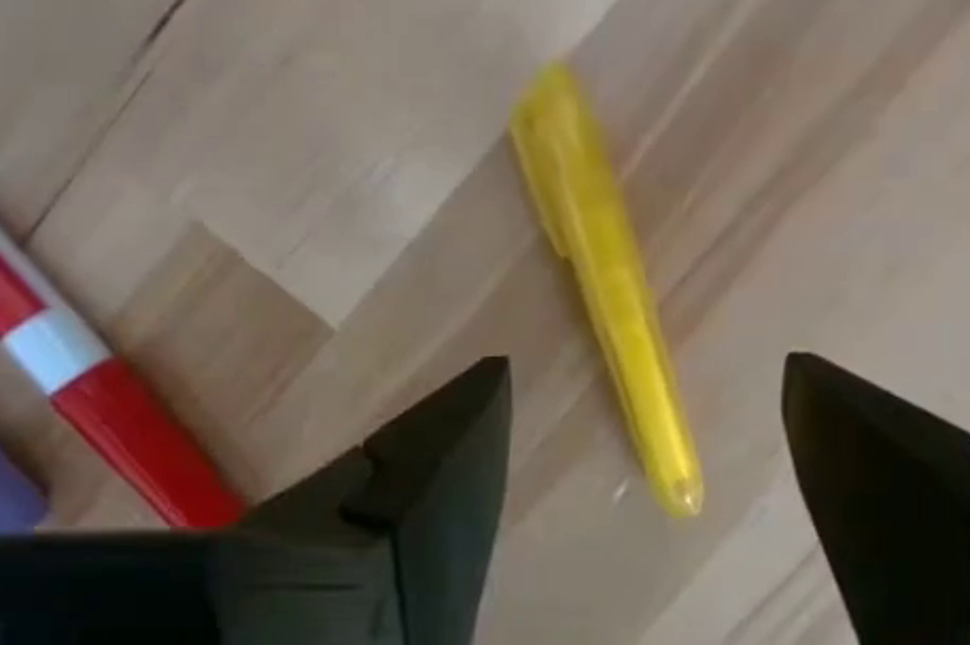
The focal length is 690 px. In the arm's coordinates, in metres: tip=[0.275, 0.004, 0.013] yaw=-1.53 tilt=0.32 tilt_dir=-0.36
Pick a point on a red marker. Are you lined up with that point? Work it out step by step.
Red marker: pixel (79, 380)
Spot straight below the gripper: (635, 357)
Error right in the image ≈ -0.096 m
Error up in the image ≈ -0.002 m
Image right, in the arm's axes = (cos(yaw), sin(yaw)) = (cos(-1.53), sin(-1.53)) = (0.041, -0.999)
Image up, in the arm's axes = (-sin(yaw), cos(yaw)) = (0.999, 0.041)
Move = error right × image right + error up × image up = -0.096 × (0.041, -0.999) + (-0.002) × (0.999, 0.041) = (-0.006, 0.096) m
Goal = tip + move = (0.275, 0.004) + (-0.006, 0.096) = (0.269, 0.100) m
Length of the move = √((-0.006)² + 0.096²) = 0.096 m
Lined up (within 0.02 m)? 0.096 ≥ 0.02, so no
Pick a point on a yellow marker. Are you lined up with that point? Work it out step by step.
Yellow marker: pixel (603, 285)
Spot straight below the gripper: (635, 357)
Error right in the image ≈ -0.005 m
Error up in the image ≈ 0.013 m
Image right, in the arm's axes = (cos(yaw), sin(yaw)) = (cos(-1.53), sin(-1.53)) = (0.041, -0.999)
Image up, in the arm's axes = (-sin(yaw), cos(yaw)) = (0.999, 0.041)
Move = error right × image right + error up × image up = -0.005 × (0.041, -0.999) + 0.013 × (0.999, 0.041) = (0.013, 0.006) m
Goal = tip + move = (0.275, 0.004) + (0.013, 0.006) = (0.288, 0.010) m
Length of the move = √(0.013² + 0.006²) = 0.014 m
Lined up (within 0.02 m)? 0.014 < 0.02, so yes
